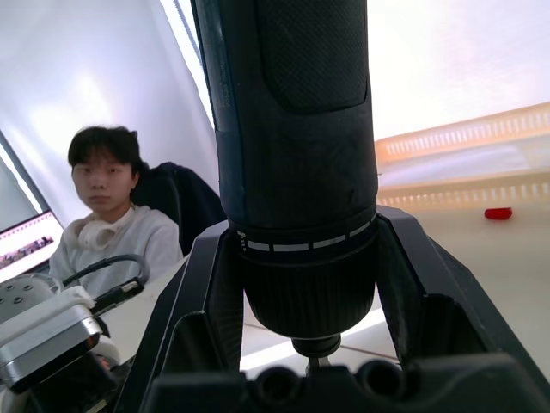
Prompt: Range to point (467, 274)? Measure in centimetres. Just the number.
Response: 6.4

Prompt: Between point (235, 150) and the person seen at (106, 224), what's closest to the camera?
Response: point (235, 150)

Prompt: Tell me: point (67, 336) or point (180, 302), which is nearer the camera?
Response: point (180, 302)

